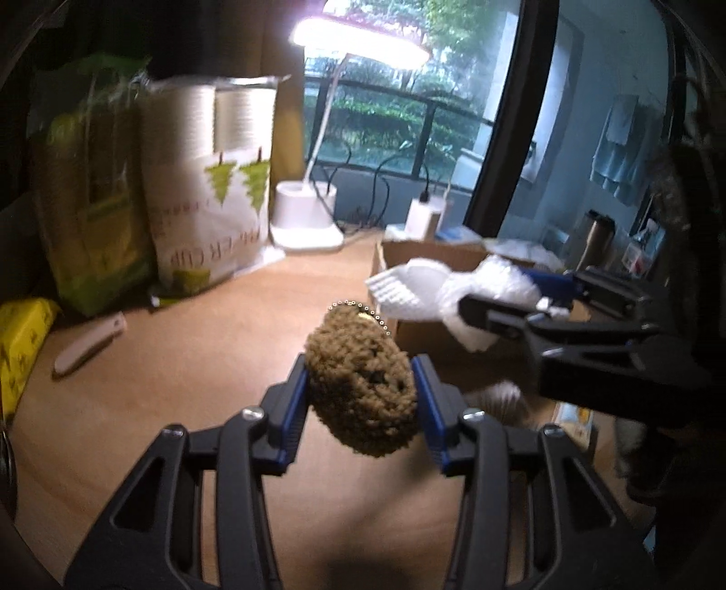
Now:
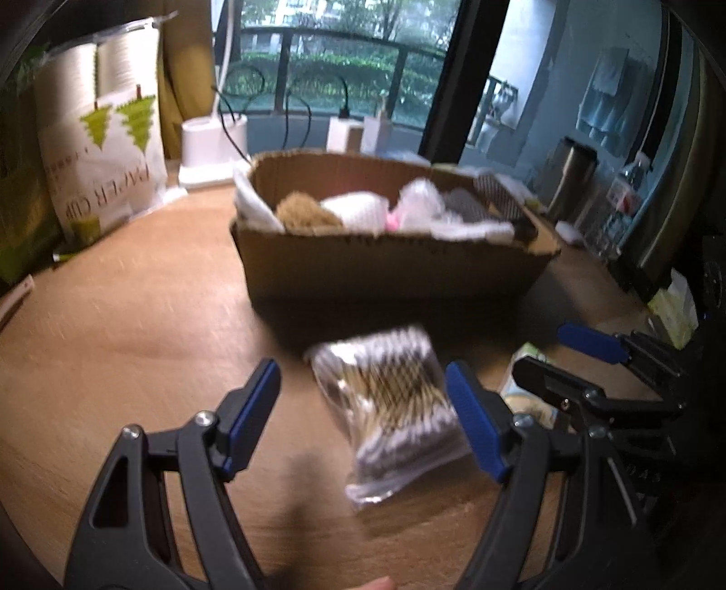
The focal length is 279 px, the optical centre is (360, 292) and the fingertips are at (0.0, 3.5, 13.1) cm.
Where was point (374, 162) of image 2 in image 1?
[452, 248]
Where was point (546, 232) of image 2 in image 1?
[580, 306]
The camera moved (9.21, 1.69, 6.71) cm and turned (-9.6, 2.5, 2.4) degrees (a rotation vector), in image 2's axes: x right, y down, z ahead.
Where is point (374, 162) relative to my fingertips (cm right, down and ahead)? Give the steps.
Same point in image 1: (452, 248)
Lens distortion: too large to triangulate
Depth by eye ≈ 25.0 cm
Right of the camera ≈ 1.3 cm
Down from the camera ≈ -12.7 cm
Offset = (right, down, depth) − fingertips = (1.3, -12.7, 25.0) − (0.0, 3.5, 13.1) = (1.3, -16.2, 11.9) cm
Between the fingers? no
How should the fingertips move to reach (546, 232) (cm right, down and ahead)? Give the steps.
Same point in image 1: (580, 306)
Lens distortion: too large to triangulate
Depth by eye ≈ 21.9 cm
Right of the camera ≈ 17.8 cm
Down from the camera ≈ -5.8 cm
Offset = (right, down, depth) − fingertips = (17.8, -5.8, 21.9) − (0.0, 3.5, 13.1) = (17.8, -9.3, 8.8) cm
Between the fingers? no
